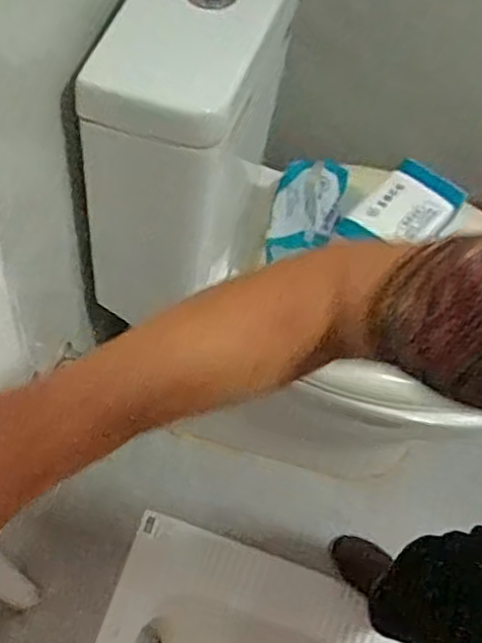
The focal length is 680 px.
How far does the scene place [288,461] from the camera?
126.5cm

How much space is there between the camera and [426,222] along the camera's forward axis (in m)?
0.872

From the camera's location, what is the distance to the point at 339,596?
45.75 inches

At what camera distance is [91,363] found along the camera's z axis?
314mm

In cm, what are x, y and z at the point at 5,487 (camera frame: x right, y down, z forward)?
(-10.3, 7.2, 28.4)

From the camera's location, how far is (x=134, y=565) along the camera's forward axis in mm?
1151

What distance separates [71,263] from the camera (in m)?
0.883

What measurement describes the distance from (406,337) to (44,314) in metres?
0.711

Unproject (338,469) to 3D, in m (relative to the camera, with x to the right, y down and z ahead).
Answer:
(0.179, 0.274, 1.264)

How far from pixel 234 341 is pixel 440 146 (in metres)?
0.901

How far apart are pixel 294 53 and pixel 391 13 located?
12.5 centimetres

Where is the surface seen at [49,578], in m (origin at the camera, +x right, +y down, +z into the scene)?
(-0.327, 0.440, 1.096)

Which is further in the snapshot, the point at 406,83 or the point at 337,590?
the point at 337,590

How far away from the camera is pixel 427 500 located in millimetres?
1256

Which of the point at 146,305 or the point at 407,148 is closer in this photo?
the point at 146,305

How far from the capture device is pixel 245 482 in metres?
1.276

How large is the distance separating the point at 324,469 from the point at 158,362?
0.988 m

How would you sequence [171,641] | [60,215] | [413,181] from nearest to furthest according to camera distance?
1. [60,215]
2. [413,181]
3. [171,641]

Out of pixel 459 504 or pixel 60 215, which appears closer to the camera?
pixel 60 215

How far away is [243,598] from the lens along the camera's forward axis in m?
1.151

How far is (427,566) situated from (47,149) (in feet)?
2.181

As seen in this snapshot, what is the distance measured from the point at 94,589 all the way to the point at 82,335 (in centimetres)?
48.3

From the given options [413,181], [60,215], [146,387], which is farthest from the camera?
[413,181]
